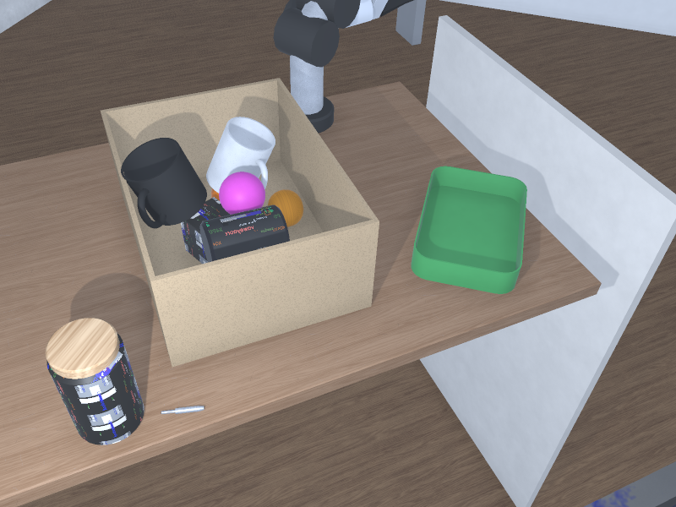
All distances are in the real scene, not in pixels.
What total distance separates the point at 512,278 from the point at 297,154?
41.2cm

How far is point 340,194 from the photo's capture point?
0.95 meters

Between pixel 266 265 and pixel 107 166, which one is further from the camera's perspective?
pixel 107 166

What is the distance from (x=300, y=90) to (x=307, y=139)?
0.25 meters

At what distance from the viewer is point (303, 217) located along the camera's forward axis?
3.635 feet

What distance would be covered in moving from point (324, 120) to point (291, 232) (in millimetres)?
309

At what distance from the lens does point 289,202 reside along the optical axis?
3.435 feet

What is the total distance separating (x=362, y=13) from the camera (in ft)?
4.72

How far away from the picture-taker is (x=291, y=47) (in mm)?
1184

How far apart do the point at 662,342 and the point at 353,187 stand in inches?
63.63

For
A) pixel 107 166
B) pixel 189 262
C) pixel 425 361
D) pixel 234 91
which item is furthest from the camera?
pixel 425 361

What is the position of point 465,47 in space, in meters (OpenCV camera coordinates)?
(0.263, -0.426, 1.340)

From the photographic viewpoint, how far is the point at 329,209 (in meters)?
1.02

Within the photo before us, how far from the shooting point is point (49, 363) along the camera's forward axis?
2.296 feet

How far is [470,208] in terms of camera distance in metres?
1.14

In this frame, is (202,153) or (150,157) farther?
(202,153)

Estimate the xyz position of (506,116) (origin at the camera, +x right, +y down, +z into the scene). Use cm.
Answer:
(33.2, -27.0, 127.4)
